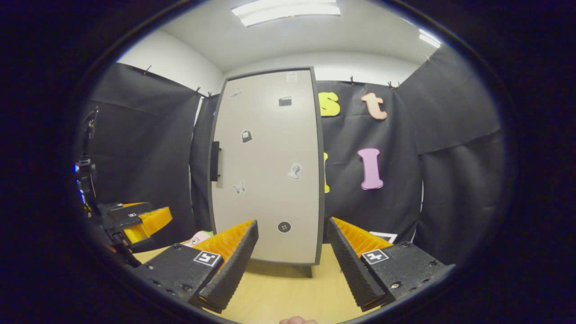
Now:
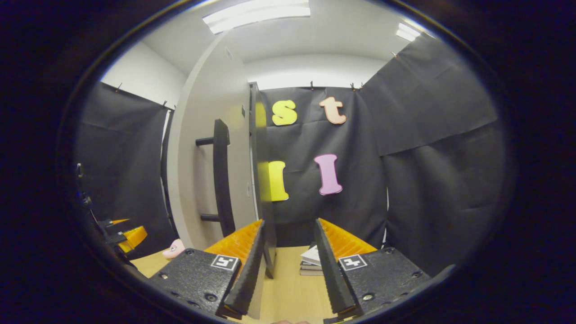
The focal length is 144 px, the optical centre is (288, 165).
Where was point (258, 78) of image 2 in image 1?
hidden
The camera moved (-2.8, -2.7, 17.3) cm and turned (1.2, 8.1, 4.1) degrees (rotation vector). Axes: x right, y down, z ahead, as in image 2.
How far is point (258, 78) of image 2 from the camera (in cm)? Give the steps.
Same point in image 1: hidden, so can't triangulate
Depth by eye ≈ 129.6 cm
